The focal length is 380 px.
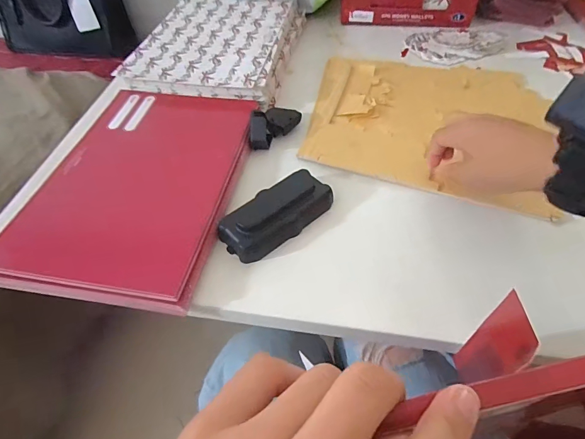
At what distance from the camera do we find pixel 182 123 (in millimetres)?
444

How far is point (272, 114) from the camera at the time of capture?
0.432 metres

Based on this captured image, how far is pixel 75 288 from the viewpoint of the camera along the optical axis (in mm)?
298

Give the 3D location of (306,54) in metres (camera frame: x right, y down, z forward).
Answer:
(0.021, -0.238, 0.547)

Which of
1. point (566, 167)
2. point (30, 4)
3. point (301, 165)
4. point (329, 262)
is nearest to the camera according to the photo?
point (566, 167)

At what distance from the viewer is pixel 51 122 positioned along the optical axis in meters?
0.642

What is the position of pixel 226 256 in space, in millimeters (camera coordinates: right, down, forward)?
(-58, 32, 333)

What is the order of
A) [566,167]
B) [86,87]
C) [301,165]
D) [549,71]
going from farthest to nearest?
[86,87]
[549,71]
[301,165]
[566,167]

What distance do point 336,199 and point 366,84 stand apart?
0.196 meters

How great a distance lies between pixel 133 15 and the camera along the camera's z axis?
870 millimetres

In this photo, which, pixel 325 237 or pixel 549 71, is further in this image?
pixel 549 71

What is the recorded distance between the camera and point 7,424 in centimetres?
57.2

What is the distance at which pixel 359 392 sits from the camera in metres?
0.112

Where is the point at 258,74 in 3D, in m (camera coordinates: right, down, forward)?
(-0.040, -0.172, 0.450)

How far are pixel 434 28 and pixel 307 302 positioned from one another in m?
0.499

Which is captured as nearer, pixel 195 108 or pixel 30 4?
pixel 195 108

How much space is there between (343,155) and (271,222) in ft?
0.403

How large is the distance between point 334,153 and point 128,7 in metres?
0.742

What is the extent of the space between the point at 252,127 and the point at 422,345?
267 millimetres

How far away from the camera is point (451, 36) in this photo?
55.9cm

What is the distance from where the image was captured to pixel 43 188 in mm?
361

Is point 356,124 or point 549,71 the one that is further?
point 549,71

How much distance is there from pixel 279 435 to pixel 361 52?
1.779 ft
